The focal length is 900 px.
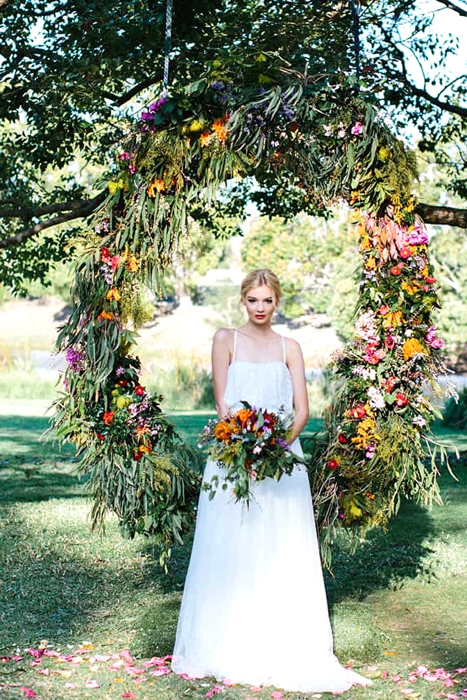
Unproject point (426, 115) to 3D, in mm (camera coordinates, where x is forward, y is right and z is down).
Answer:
(10289, 2213, -2691)

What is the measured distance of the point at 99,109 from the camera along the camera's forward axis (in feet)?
28.5

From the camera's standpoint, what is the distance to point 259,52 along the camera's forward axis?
19.5ft

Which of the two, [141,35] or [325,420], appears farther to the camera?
[141,35]

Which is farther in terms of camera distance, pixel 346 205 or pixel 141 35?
pixel 141 35

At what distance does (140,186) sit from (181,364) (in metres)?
14.8

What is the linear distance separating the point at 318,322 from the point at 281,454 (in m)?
38.2

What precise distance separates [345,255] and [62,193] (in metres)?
27.6

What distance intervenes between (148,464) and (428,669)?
1964 mm

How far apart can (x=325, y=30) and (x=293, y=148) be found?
13.9 feet

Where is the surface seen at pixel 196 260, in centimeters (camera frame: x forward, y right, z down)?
(4484, -184, -448)

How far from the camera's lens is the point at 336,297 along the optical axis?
34.3 metres

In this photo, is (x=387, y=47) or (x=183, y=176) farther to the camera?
(x=387, y=47)

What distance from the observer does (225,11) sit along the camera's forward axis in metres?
9.22

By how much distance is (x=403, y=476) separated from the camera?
5355 mm

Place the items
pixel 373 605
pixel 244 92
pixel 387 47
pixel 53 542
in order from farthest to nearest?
pixel 387 47 > pixel 53 542 > pixel 373 605 > pixel 244 92

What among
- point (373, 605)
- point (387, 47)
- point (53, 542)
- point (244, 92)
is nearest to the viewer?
point (244, 92)

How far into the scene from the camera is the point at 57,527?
28.3 ft

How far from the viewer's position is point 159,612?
19.9 feet

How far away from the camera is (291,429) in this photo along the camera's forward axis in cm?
472

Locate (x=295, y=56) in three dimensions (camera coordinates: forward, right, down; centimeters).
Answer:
(820, 56, -268)

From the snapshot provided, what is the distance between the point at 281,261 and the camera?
39312mm

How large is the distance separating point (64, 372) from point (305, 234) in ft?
112
